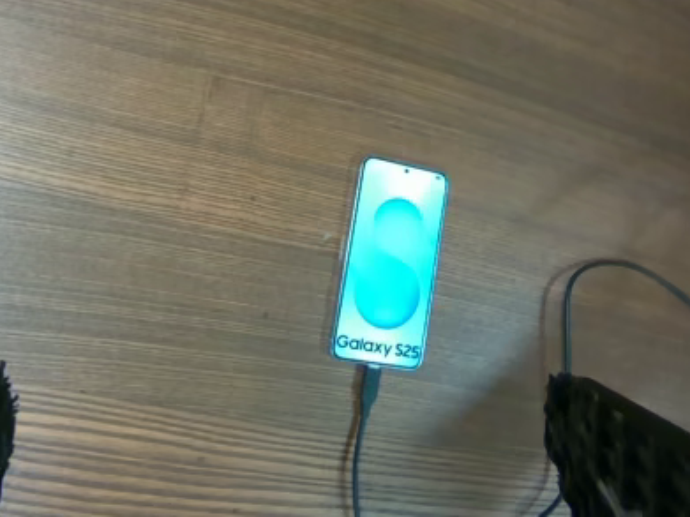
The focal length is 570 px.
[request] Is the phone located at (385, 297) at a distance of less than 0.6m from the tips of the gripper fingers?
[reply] Yes
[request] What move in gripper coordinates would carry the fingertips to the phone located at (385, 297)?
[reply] 0.068m right, 0.171m down and 0.269m forward
